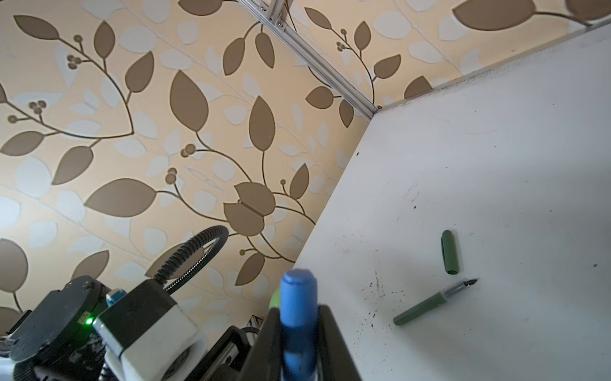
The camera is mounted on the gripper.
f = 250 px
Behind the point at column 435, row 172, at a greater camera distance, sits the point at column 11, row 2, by 7 cm.
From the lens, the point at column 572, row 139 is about 30 cm away.
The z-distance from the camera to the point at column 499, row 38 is 45 cm.
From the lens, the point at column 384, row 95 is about 76 cm away.
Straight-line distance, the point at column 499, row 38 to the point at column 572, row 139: 26 cm.
